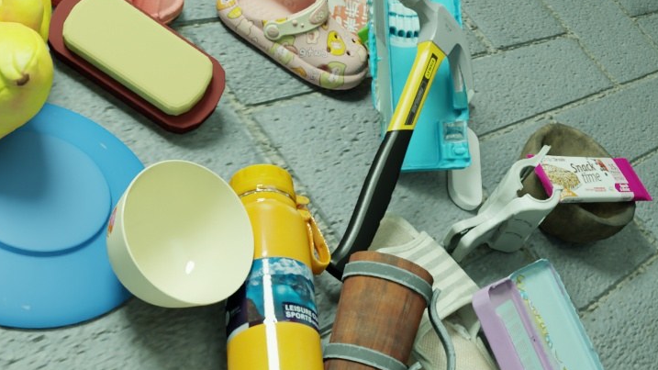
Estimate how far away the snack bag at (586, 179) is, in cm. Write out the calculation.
Endpoints: (538, 178), (641, 182)
True size ≈ 12.6 cm
Size in the image = √((641 − 538)² + (182 − 178)²) = 103 px
Focal length ≈ 840 px
Depth = focal length × true size / size in the image = 840 × 12.6 / 103 = 102.8 cm
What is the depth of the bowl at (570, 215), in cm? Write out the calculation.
Endpoints: (544, 125), (603, 239)
True size ≈ 16.5 cm
Size in the image = √((603 − 544)² + (239 − 125)²) = 128 px
Depth = focal length × true size / size in the image = 840 × 16.5 / 128 = 108.3 cm
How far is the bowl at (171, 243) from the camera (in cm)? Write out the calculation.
Endpoints: (106, 237), (254, 238)
True size ≈ 11.8 cm
Size in the image = √((254 − 106)² + (238 − 237)²) = 148 px
Depth = focal length × true size / size in the image = 840 × 11.8 / 148 = 67.0 cm
